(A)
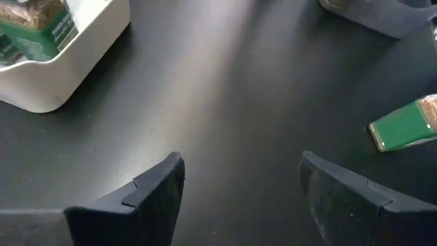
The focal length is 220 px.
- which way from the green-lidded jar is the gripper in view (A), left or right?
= left
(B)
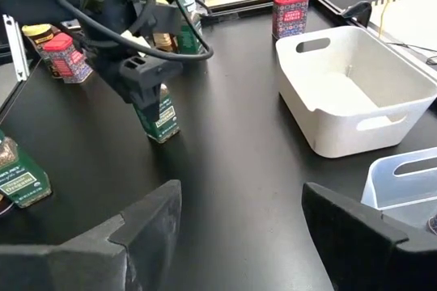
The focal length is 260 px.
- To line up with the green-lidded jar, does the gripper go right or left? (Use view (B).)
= left
